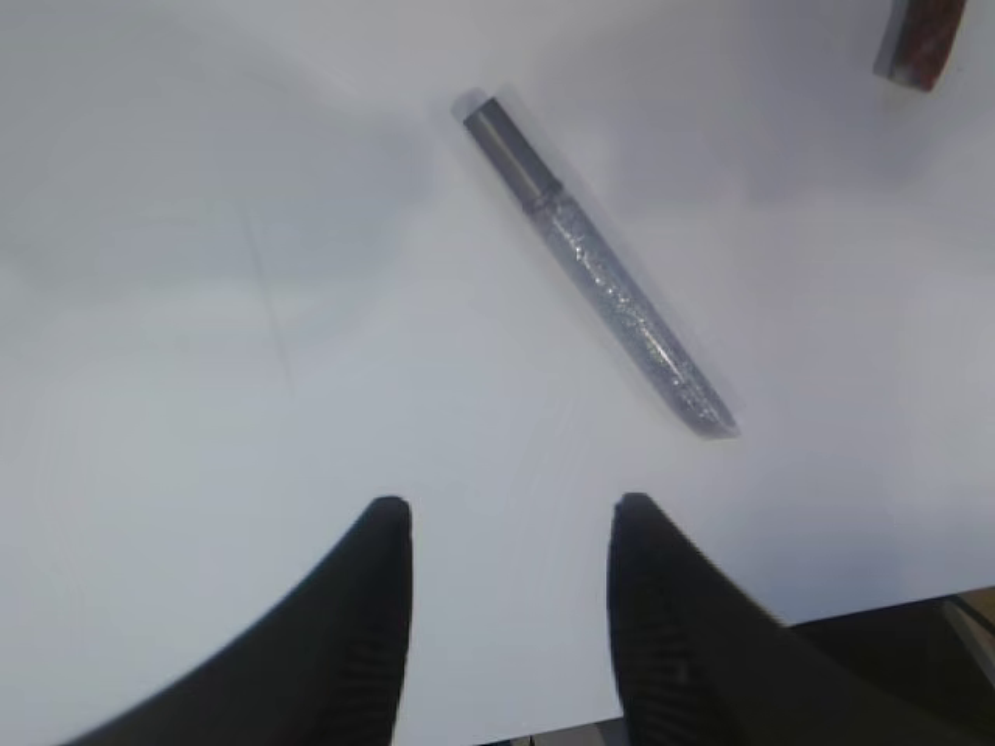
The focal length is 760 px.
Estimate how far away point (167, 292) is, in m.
0.23
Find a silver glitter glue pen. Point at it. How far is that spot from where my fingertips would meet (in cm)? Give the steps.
Where the fingertips would meet: at (512, 549), depth ≈ 12.0 cm
Silver glitter glue pen: at (562, 221), depth ≈ 22.5 cm
Ahead = object depth - fingertip depth = 22.5 - 12.0 = 10.5 cm
Right of the fingertips ≈ 1.7 cm
Down from the fingertips ≈ -6.9 cm
Straight-line distance = sqrt(ahead^2 + right^2 + down^2) = sqrt(10.5^2 + 1.7^2 + (-6.9)^2) = 12.7 cm
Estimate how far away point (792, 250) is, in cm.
24.5
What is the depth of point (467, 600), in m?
0.26
